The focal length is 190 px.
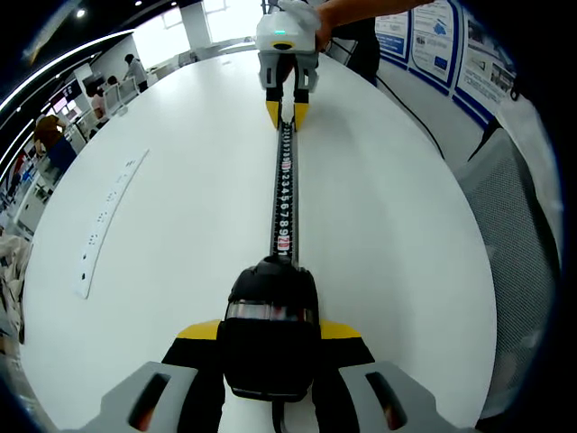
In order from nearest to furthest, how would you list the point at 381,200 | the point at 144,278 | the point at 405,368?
the point at 405,368 < the point at 144,278 < the point at 381,200

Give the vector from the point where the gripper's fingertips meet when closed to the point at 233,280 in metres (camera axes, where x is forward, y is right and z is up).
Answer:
(0.049, -0.043, 0.011)

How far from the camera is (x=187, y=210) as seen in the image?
0.685 feet

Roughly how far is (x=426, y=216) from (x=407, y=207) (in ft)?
0.100

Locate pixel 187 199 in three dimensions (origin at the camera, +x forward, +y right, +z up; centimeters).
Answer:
(21.8, -11.1, 3.5)

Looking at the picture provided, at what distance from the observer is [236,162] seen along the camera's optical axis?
244mm

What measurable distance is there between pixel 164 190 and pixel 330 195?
217 mm

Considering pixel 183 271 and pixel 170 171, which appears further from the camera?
pixel 170 171

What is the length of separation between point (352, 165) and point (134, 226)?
299 millimetres

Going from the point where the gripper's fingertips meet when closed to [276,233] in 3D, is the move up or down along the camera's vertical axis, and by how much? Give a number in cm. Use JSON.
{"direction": "up", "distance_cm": 5.4}

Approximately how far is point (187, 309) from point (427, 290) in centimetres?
23.6

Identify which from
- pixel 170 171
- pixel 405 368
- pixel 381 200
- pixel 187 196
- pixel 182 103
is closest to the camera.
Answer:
pixel 405 368

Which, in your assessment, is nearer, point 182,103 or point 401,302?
point 401,302

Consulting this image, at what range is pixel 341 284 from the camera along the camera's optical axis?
0.157m

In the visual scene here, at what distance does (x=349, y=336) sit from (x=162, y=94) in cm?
92.8

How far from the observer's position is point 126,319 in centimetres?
14.4

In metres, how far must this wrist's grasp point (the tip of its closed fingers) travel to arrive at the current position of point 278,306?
0.050

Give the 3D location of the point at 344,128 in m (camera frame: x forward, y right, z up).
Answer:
(0.279, 0.115, 0.168)

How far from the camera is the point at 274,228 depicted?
0.588 ft

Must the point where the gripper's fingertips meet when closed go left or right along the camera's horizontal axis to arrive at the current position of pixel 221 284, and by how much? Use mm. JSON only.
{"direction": "left", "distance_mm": 54}

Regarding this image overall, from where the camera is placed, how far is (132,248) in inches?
7.39

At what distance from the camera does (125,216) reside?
0.216 m

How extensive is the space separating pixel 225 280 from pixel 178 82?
0.963 m

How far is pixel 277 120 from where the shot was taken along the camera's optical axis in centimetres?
26.1

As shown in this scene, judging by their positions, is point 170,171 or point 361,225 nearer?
point 361,225

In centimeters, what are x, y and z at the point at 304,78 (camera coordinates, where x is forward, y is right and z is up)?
(21.8, 4.1, 22.2)

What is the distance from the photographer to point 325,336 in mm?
82
